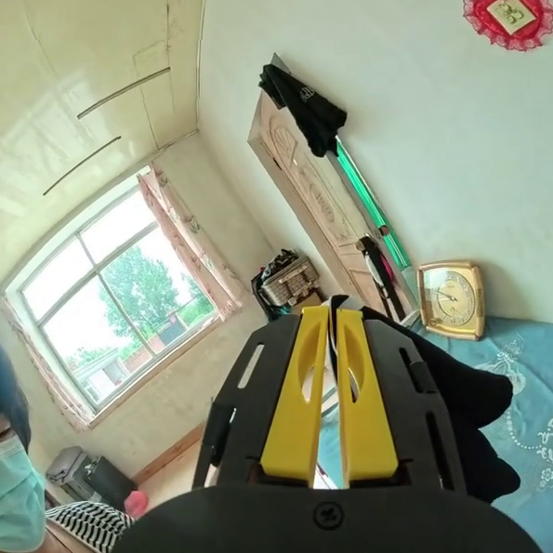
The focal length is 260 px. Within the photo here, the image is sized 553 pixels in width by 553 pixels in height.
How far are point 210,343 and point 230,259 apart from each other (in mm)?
988

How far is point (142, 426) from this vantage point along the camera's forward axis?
278.5 cm

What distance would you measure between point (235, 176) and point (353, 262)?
171.5cm

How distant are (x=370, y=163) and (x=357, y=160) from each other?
85 mm

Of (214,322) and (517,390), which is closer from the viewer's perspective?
(517,390)

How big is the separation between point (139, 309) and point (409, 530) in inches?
136.08

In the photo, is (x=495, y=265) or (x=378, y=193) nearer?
(x=495, y=265)

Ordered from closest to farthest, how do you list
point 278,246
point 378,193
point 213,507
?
point 213,507
point 378,193
point 278,246

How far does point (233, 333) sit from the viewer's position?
3012mm

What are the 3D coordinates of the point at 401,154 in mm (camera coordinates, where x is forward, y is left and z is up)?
(890, -464, 494)

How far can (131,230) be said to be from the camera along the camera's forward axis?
3.09 m

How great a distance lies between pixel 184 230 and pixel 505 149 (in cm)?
285.3

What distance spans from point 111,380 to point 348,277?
10.296ft

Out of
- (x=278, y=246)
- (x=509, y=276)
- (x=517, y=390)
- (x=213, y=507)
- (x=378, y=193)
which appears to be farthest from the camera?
(x=278, y=246)

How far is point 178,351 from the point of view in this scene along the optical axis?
2920 millimetres

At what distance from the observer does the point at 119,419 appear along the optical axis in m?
2.73

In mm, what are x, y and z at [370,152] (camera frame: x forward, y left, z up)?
(1035, -385, 555)

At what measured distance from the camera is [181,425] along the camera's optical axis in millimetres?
2873

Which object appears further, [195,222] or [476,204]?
[195,222]

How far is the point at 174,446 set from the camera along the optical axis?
286.6 cm

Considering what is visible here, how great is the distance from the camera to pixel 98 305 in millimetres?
2922

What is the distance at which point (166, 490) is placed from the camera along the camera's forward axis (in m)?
2.33

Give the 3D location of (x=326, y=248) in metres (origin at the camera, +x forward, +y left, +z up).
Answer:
(2.032, -0.390, 0.226)
